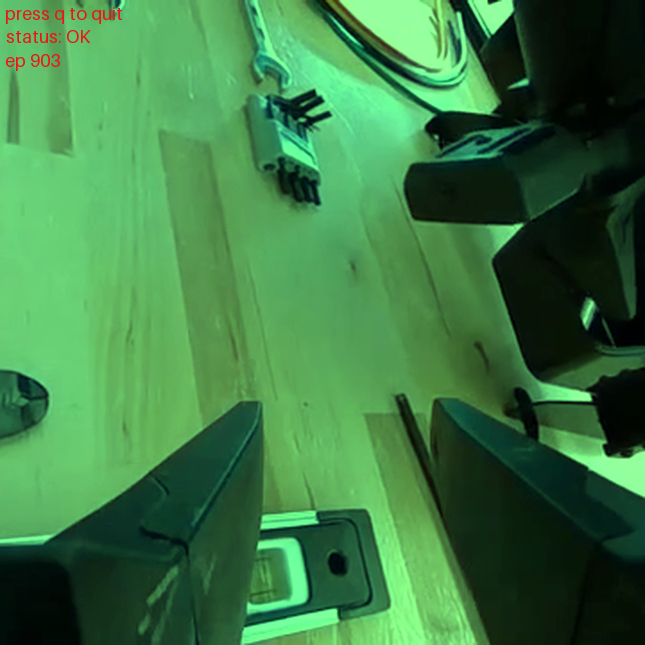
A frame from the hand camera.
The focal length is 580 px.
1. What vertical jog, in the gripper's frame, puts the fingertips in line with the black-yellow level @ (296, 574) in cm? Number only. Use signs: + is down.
+10.2
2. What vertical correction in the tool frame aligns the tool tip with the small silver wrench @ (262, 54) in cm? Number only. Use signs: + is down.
-9.1
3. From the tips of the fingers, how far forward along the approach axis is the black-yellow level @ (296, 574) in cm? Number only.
6.9
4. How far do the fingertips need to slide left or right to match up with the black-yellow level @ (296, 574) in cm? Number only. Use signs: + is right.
-1.1
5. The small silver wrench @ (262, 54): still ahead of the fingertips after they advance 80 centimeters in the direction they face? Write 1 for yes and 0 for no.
0
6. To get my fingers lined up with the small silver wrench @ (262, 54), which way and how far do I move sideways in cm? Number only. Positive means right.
-3.4
